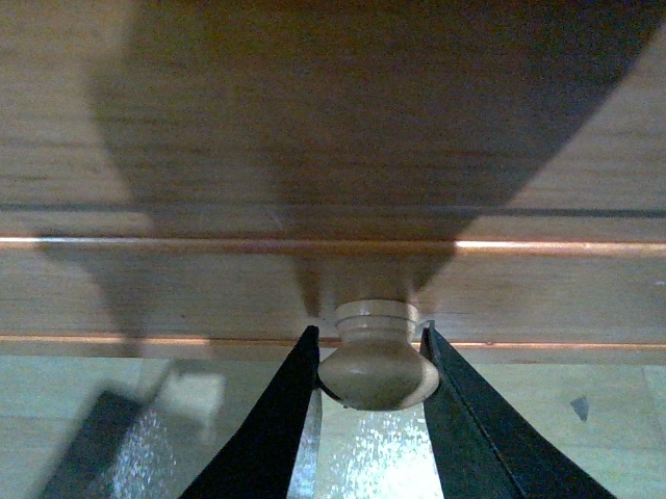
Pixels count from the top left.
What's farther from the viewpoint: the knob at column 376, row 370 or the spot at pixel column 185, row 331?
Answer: The spot at pixel column 185, row 331 is further.
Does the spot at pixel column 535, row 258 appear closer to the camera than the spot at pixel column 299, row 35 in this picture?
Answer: no
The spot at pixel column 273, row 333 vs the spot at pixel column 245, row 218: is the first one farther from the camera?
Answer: yes
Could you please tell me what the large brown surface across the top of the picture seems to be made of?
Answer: It seems to be made of wood.
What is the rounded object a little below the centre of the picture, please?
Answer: A round knob
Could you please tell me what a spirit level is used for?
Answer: A spirit level is used to check whether a surface is perfectly horizontal or vertical.
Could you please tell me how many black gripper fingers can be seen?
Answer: There are two black gripper fingers.
